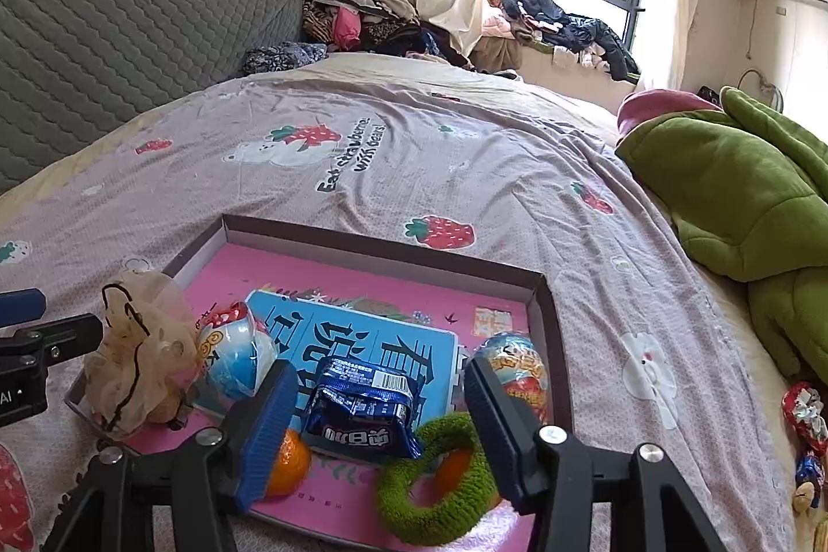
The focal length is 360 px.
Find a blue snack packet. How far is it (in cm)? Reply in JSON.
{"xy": [364, 405], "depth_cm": 17.0}
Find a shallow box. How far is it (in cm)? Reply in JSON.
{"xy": [550, 333], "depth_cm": 24.2}
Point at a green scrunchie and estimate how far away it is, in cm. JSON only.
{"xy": [433, 486], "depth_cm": 16.9}
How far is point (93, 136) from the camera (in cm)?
55.6
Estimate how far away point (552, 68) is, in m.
2.088
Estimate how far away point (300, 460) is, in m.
0.152
